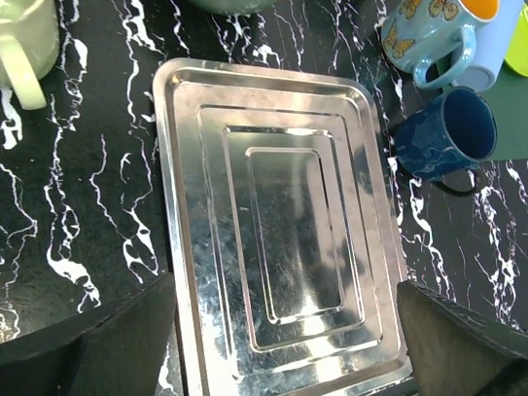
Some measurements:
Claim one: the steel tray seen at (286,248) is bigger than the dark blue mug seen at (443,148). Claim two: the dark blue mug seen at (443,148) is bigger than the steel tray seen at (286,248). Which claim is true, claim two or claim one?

claim one

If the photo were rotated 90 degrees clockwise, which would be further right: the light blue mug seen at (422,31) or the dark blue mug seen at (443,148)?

the light blue mug

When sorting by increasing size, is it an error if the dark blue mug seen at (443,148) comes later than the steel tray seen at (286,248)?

yes

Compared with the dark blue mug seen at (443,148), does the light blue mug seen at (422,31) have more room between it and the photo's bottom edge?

yes

